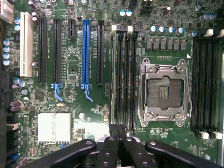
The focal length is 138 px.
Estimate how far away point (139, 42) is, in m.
0.206
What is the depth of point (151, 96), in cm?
20.6
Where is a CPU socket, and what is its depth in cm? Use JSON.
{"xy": [163, 91], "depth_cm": 20.7}
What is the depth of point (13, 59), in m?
0.196
